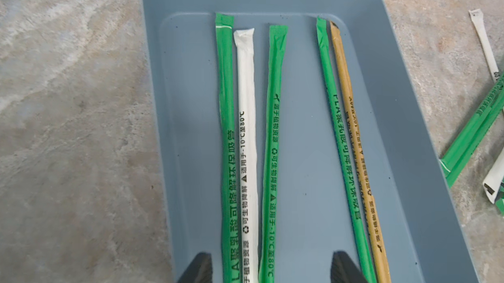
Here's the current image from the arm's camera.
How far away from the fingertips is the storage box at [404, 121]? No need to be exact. ~6 inches
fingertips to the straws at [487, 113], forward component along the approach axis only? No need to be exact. ~7 inches
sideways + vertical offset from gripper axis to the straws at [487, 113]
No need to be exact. Right: 9 inches, down: 2 inches
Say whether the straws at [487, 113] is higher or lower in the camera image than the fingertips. Higher
